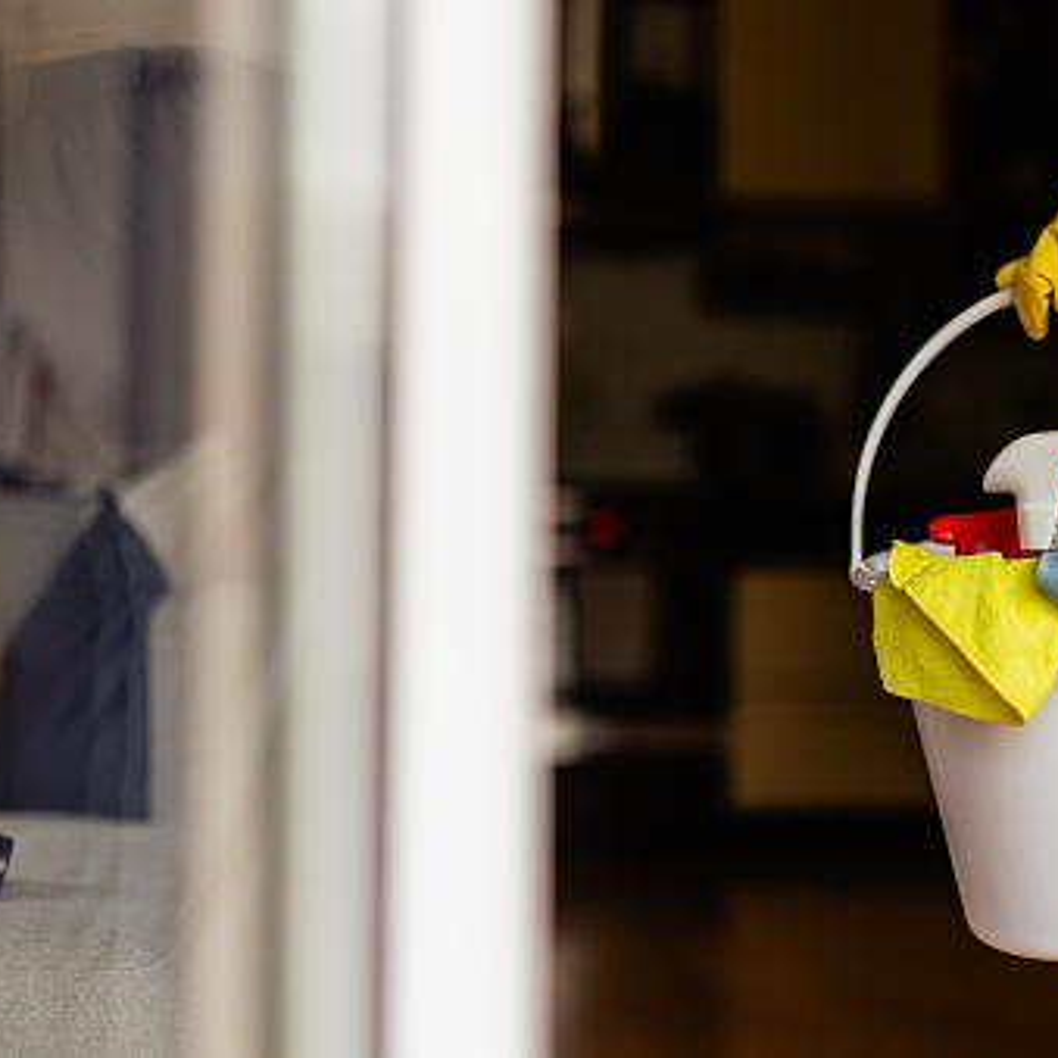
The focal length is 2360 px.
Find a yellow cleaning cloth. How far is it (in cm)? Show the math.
Position in the image: (969, 635)
Endpoints: (875, 597), (1056, 669)
Span in the image = sqrt((1056 - 875)^2 + (669 - 597)^2) = 195 px
Actual span ≈ 11.1 cm
Distance from the camera = focal length * actual span / span in the image = 2360 * 11.1 / 195 = 134.3 cm
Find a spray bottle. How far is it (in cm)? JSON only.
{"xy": [1037, 494], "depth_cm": 140.7}
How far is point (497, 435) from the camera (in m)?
1.174
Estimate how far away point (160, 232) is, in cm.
133.6
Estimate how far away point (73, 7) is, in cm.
129.5
